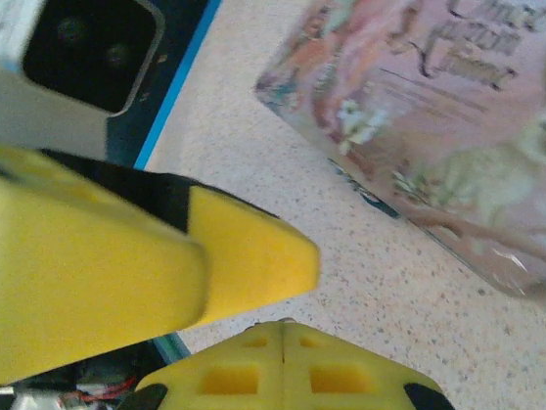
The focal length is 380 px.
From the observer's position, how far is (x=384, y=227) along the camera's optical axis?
0.927 ft

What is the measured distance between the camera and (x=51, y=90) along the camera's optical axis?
12.5 centimetres

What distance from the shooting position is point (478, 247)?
0.493 feet

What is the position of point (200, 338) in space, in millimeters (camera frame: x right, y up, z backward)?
(-76, -139, -402)

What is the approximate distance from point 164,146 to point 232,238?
0.523 meters

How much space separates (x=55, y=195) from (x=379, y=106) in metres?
0.182

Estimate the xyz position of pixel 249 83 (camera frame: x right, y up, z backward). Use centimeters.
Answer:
(-3.1, 15.6, -49.1)

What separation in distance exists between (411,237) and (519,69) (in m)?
0.132

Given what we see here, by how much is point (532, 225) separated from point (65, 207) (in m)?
0.151

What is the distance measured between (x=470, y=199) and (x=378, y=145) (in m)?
0.059

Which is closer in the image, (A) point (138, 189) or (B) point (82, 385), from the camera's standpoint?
(A) point (138, 189)

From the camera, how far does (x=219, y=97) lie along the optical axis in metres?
0.538

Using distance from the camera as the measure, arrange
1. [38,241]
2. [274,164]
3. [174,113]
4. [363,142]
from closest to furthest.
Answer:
1. [38,241]
2. [363,142]
3. [274,164]
4. [174,113]

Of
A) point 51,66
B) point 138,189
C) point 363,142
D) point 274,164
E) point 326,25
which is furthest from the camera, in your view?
point 274,164

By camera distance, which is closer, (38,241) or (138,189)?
(38,241)

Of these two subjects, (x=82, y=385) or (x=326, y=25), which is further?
(x=82, y=385)

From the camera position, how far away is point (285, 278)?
131 mm

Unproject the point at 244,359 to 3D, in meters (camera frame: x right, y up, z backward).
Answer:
(-0.005, -0.029, -0.073)

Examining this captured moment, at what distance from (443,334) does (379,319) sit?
4.5cm

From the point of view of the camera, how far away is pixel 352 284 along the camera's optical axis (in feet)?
0.944

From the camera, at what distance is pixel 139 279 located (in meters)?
0.067

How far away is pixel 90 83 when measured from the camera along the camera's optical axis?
0.133 meters

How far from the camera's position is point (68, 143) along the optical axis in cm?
14.4
